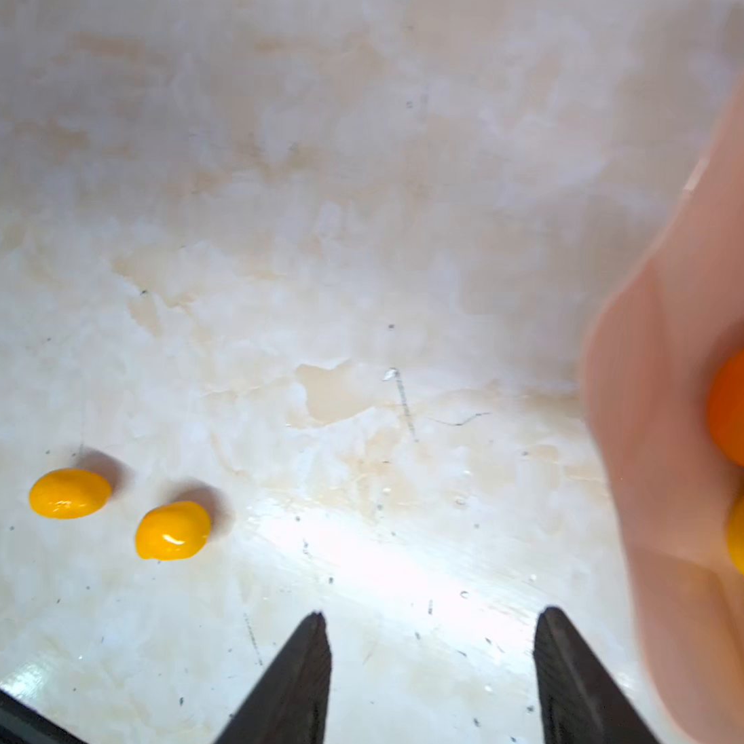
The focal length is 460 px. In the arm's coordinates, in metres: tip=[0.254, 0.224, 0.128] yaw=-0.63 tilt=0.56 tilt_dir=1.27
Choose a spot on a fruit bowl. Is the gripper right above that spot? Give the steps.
Fruit bowl: pixel (646, 413)
Going straight down, the gripper lands at: (488, 517)
Gap right in the picture ≈ 0.060 m
Gap up in the picture ≈ 0.045 m
Picture right, in the arm's axes = (cos(yaw), sin(yaw)) = (cos(-0.63), sin(-0.63)) = (0.808, -0.589)
Picture up, in the arm's axes = (-sin(yaw), cos(yaw)) = (0.589, 0.808)
Move = gap right × picture right + gap up × picture up = 0.060 × (0.808, -0.589) + 0.045 × (0.589, 0.808) = (0.075, 0.001) m
Target = tip + move = (0.254, 0.224) + (0.075, 0.001) = (0.329, 0.225) m
Distance to move = √(0.075² + 0.001²) = 0.075 m
Lined up (within 0.02 m)? 0.075 ≥ 0.02, so no
